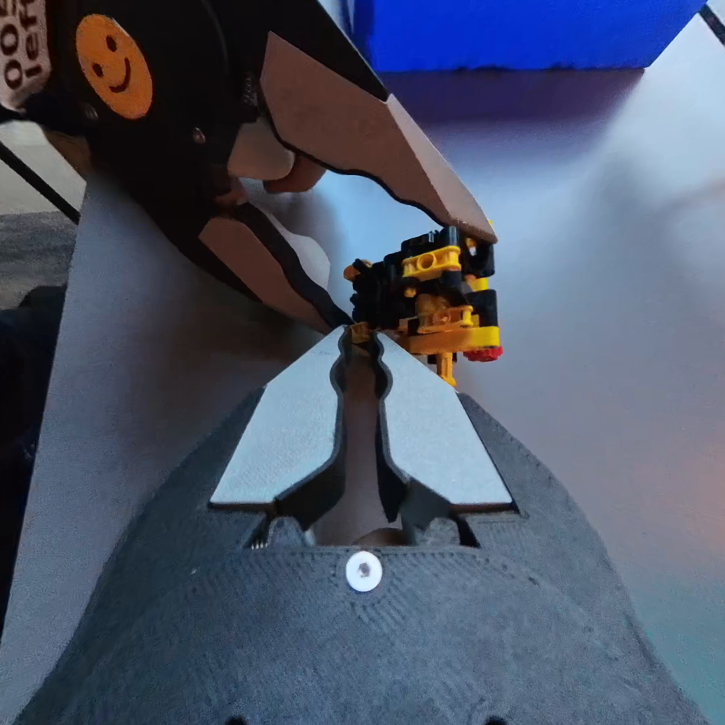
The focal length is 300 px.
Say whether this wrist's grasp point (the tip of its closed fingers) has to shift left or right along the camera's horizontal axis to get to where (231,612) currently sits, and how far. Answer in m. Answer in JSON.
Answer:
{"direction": "left", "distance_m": 0.019}

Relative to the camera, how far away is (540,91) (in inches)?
10.66

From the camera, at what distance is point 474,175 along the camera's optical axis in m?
0.235

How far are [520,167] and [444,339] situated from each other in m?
0.204

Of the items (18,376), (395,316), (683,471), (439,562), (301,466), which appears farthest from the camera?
(18,376)

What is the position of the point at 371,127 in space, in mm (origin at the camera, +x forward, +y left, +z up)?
(102, -3, 79)

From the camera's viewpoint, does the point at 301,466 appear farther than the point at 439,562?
Yes

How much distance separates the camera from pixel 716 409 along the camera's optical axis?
18.5 centimetres

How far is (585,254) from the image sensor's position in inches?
8.54

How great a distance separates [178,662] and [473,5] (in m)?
0.376

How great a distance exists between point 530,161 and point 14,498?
1.603ft

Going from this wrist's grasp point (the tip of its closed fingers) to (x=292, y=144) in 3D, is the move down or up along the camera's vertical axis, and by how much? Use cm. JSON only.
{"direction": "up", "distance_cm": 6.4}

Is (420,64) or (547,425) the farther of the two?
(420,64)

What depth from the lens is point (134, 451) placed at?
0.159 m

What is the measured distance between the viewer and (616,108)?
0.269 metres

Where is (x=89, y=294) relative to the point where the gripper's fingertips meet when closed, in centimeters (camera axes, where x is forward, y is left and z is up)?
(3.2, 16.5, 2.7)

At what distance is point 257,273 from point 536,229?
20.0 centimetres

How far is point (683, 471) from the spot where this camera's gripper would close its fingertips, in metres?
0.199

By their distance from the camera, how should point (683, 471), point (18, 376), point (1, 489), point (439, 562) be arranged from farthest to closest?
1. point (18, 376)
2. point (1, 489)
3. point (683, 471)
4. point (439, 562)

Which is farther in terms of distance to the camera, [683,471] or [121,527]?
[683,471]

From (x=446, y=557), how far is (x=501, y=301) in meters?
0.183

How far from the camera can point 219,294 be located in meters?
0.190

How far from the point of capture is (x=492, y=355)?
13.8 centimetres

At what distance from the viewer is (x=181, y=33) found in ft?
0.310

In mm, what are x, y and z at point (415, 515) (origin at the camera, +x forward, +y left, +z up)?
(71, -12, -36)

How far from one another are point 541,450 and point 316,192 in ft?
0.735

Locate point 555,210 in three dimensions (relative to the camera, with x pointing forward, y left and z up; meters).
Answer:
(0.228, -0.145, 0.114)
